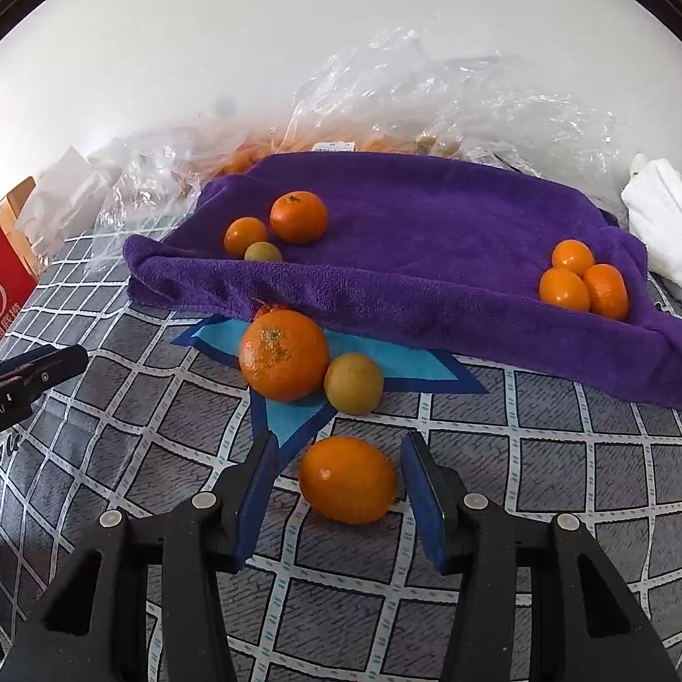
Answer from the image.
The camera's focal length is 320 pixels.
**Question:** Out of the purple towel located at column 433, row 252 and the large orange located at column 346, row 479, which is closer in?
**Answer:** The large orange, I think.

**Question:** What distance separates the purple towel located at column 433, row 252 from the large orange located at column 346, row 479?
**Answer:** Best guess: 169 millimeters.

**Question:** Verify: width of the large orange located at column 346, row 479 > 48 millimeters?
**Answer:** No.

